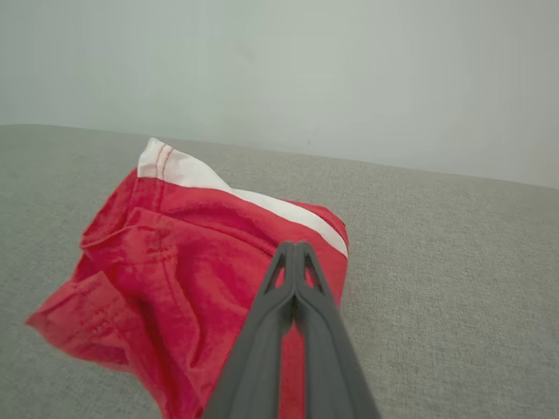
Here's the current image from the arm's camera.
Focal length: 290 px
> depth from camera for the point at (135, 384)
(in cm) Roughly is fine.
16cm.
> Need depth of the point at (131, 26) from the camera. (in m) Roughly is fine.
0.59m.
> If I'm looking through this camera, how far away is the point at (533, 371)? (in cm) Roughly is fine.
16cm.
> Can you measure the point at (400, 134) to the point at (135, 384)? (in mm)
578mm.
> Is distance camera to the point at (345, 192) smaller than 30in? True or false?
True.
